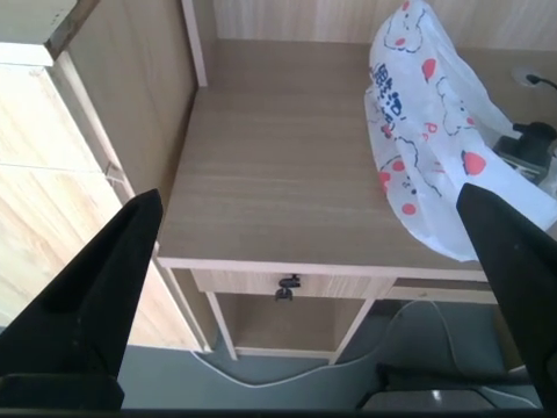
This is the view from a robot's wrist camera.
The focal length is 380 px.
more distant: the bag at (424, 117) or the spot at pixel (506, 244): bag at (424, 117)
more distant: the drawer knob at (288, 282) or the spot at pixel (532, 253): drawer knob at (288, 282)
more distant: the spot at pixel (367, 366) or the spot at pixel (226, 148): spot at pixel (367, 366)
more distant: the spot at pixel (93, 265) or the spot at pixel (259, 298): spot at pixel (259, 298)
